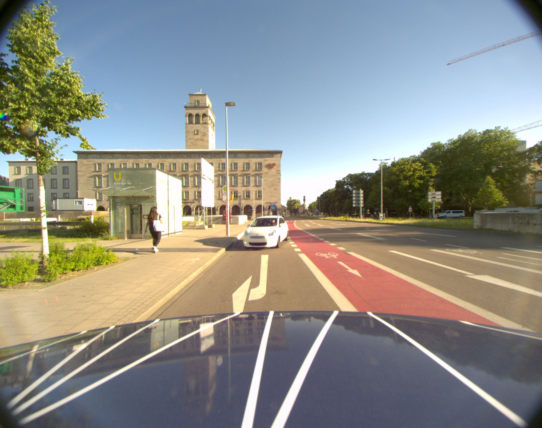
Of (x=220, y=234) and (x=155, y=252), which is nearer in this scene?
(x=155, y=252)

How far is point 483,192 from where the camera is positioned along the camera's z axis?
27140 millimetres

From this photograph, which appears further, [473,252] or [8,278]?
[473,252]

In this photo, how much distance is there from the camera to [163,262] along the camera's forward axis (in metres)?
6.39

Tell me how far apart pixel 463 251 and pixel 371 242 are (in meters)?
3.45

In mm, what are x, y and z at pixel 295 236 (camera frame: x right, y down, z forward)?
(1677, 1460, 13870)

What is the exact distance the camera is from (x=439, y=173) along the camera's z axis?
5969 cm

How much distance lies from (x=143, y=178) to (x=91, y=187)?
206 feet

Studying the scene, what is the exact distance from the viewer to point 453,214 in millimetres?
44228

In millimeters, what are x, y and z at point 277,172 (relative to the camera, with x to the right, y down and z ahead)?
(1631, -12782, 55973)

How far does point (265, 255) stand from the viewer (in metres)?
7.77

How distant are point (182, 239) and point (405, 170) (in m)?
58.8

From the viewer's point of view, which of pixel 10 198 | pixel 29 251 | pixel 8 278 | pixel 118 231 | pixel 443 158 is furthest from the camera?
pixel 443 158

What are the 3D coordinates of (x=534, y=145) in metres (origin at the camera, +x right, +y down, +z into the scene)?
(71.28, -19.14, 51.59)

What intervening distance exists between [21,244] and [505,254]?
853 inches

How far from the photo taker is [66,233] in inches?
539

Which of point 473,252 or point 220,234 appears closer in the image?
point 473,252

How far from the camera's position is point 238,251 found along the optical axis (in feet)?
28.8

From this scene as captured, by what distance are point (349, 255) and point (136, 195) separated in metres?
11.9

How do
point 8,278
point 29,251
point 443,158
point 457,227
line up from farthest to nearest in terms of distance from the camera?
point 443,158, point 457,227, point 29,251, point 8,278

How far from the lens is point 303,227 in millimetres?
21438

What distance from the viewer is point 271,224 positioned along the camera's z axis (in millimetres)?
10016

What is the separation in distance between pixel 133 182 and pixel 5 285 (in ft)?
28.3
